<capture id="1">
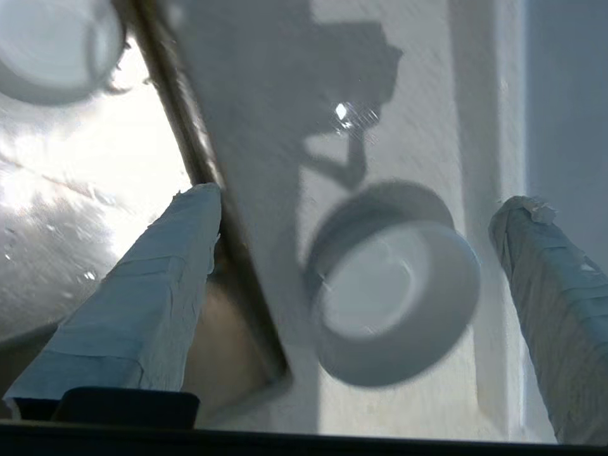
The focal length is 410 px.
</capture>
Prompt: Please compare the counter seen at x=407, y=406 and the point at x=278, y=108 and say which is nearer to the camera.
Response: Looks like the point at x=278, y=108.

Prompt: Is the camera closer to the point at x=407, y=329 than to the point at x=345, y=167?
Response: nope

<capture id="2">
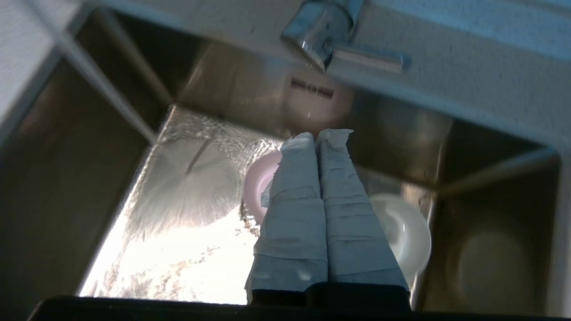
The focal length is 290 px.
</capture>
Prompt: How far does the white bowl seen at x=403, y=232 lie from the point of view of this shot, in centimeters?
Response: The camera is 43.3cm from the white bowl seen at x=403, y=232.

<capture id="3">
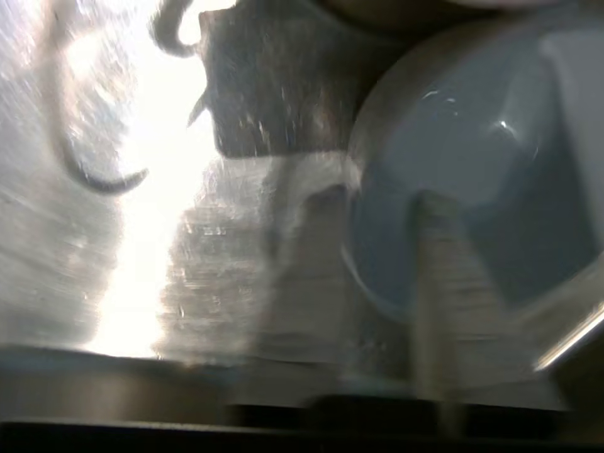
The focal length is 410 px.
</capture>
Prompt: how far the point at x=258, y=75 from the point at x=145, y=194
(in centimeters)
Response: Roughly 6.9cm in a straight line.

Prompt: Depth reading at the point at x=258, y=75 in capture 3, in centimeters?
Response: I'd estimate 14.8cm.

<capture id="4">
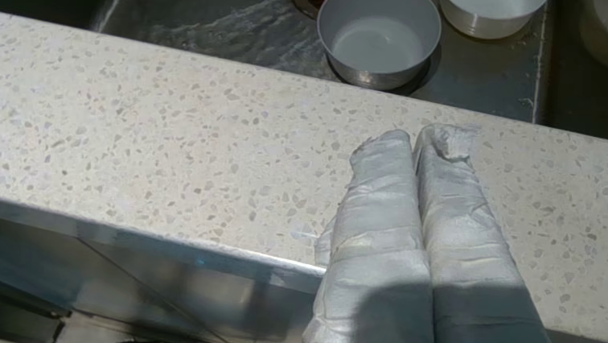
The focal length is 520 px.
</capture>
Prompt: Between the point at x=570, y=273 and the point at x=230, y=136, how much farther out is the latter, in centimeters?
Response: The point at x=230, y=136 is farther by 4.4cm.

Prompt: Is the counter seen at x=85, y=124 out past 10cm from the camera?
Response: yep

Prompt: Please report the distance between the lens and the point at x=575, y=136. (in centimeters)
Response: The camera is 24.0cm from the point at x=575, y=136.

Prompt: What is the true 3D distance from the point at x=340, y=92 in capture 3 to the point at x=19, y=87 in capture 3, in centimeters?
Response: My estimate is 10.9cm.

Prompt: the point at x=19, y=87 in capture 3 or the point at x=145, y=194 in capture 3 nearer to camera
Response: The nearer one is the point at x=19, y=87 in capture 3.

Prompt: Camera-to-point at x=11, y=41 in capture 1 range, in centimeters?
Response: Approximately 35.9cm.

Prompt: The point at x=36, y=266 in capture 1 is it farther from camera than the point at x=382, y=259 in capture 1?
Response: yep

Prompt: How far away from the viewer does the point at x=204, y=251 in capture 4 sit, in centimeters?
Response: Looks like 23.3cm.

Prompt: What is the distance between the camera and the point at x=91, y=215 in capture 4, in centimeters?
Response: It's about 24.2cm away.

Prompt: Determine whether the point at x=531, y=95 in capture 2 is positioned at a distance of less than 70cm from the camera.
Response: yep

